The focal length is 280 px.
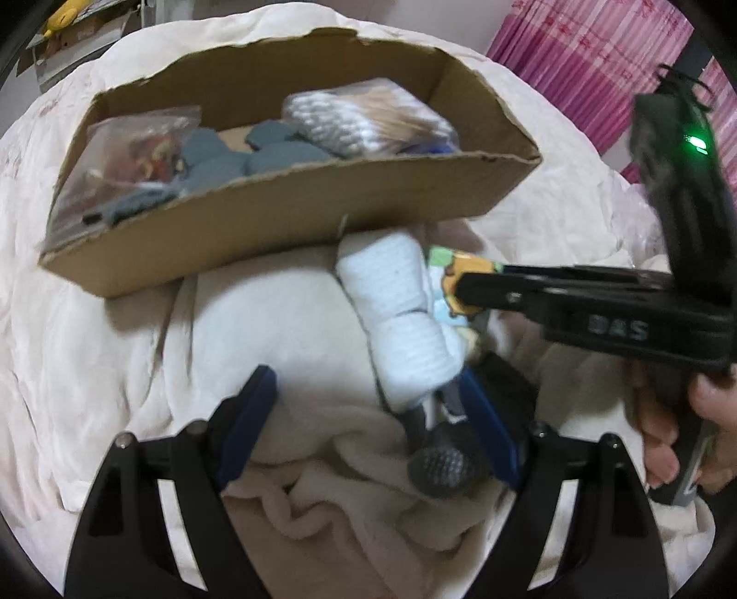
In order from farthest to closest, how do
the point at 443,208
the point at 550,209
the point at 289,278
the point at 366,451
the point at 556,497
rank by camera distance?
the point at 550,209
the point at 443,208
the point at 289,278
the point at 366,451
the point at 556,497

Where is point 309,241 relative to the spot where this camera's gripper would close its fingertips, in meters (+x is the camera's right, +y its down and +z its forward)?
(-0.027, -0.065, 0.009)

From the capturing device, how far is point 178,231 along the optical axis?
87 mm

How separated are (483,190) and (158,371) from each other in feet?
0.679

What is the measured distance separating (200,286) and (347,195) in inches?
3.54

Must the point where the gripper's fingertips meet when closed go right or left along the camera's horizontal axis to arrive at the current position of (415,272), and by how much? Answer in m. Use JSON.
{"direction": "right", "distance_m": 0.023}

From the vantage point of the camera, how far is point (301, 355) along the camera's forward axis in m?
0.116

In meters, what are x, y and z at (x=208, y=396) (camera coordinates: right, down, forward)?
(-0.075, 0.046, 0.116)

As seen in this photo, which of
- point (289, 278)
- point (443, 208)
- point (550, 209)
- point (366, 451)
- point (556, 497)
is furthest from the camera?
point (550, 209)

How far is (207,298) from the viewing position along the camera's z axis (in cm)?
12.7

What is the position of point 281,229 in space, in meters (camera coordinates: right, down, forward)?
(-0.036, -0.031, 0.117)

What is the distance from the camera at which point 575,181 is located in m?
0.364

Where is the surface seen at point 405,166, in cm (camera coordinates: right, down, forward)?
(1.6, -5.2, 10.0)

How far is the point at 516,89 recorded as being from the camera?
58.4cm

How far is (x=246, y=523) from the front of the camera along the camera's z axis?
92 mm

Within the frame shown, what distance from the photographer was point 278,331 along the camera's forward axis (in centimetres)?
11.9

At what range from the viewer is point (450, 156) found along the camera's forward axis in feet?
0.331

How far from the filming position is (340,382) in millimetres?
115

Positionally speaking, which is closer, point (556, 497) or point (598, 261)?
point (556, 497)

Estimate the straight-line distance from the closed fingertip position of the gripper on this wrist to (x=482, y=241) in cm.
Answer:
15.0

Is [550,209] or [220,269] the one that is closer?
[220,269]

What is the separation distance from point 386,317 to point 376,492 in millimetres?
76

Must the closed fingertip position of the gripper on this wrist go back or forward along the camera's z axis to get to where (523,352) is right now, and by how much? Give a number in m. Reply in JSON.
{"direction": "forward", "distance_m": 0.041}

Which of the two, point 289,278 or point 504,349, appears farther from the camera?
point 504,349

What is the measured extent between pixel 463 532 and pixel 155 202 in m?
0.194

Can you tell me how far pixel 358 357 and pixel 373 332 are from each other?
12mm
